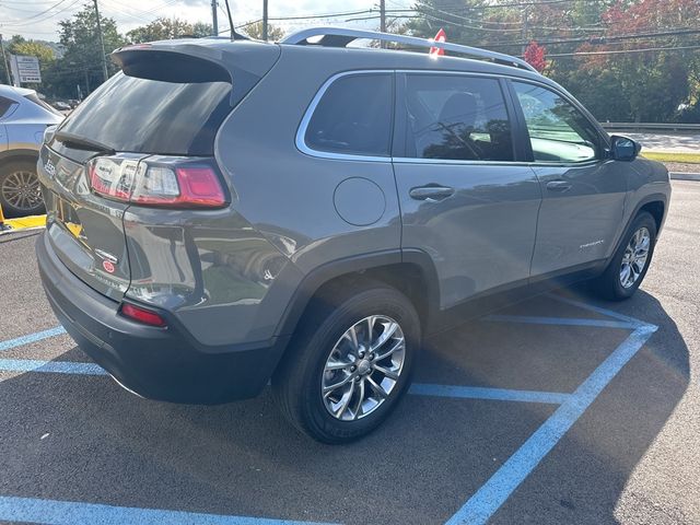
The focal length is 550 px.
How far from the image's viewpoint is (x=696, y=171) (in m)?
15.0

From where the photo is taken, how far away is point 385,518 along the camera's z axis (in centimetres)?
231

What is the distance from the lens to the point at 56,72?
242 feet

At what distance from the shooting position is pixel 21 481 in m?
2.44

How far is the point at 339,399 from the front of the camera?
2732 mm

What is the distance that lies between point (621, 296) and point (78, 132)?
4.30 meters

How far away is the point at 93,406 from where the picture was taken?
9.87 ft

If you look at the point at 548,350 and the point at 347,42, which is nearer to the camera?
the point at 347,42

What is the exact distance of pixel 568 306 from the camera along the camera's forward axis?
4715 mm

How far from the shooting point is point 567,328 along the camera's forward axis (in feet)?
14.0

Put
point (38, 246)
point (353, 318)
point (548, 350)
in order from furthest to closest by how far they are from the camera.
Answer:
point (548, 350) > point (38, 246) > point (353, 318)

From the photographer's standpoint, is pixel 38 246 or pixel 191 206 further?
pixel 38 246

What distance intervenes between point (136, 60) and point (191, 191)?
35.9 inches

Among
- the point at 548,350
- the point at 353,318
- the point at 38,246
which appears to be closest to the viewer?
the point at 353,318

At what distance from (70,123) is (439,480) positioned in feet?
8.39

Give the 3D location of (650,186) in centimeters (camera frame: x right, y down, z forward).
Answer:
(248, -63, 451)

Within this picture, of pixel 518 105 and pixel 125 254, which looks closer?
pixel 125 254

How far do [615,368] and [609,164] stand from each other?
1.51m

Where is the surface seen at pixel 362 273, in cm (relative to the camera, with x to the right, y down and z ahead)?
(6, 6, 268)

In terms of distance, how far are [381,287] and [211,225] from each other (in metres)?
0.95

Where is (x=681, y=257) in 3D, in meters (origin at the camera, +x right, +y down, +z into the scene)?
(3.75, -0.06, 6.16)

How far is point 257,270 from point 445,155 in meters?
1.28

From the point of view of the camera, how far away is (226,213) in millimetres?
2090
